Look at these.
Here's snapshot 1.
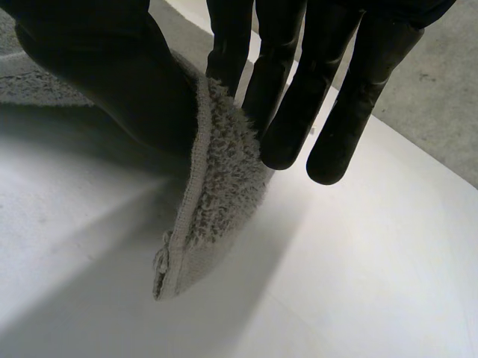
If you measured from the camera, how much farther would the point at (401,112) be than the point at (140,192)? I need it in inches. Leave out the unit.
16.1
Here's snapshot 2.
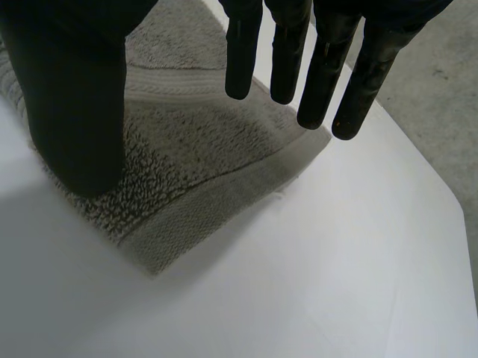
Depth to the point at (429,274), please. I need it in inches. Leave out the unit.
12.2
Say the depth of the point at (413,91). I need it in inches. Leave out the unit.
22.1
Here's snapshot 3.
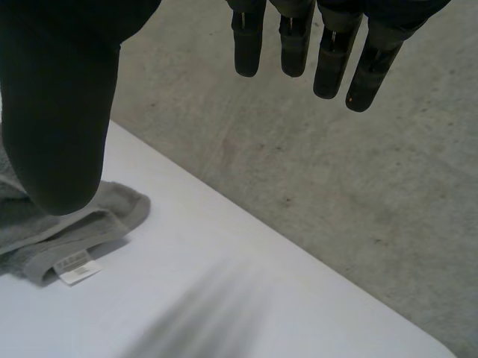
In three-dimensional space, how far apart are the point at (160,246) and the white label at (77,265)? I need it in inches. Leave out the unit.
4.9
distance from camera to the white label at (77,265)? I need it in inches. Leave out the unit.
12.9
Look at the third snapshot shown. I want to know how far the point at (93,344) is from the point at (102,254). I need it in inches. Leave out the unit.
4.7
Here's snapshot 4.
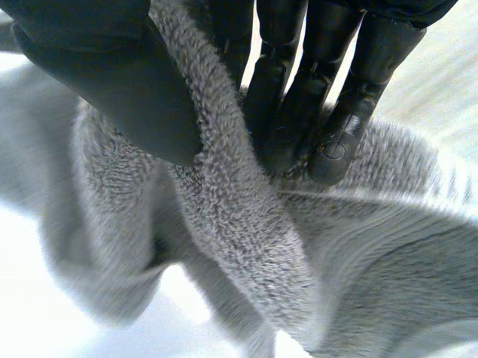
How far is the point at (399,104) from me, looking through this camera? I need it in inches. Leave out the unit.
23.6
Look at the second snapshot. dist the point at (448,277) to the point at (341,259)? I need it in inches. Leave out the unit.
8.2
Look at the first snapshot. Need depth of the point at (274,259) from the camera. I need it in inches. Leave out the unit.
7.3
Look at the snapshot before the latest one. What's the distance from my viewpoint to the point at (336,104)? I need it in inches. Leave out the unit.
23.6
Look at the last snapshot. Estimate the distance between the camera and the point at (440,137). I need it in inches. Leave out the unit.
21.8
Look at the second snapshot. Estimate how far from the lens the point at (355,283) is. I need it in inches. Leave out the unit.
8.7
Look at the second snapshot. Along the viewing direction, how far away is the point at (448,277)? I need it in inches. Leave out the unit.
13.3
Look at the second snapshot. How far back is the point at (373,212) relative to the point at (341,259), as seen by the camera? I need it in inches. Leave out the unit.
2.8
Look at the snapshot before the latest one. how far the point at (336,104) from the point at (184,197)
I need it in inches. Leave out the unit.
14.5
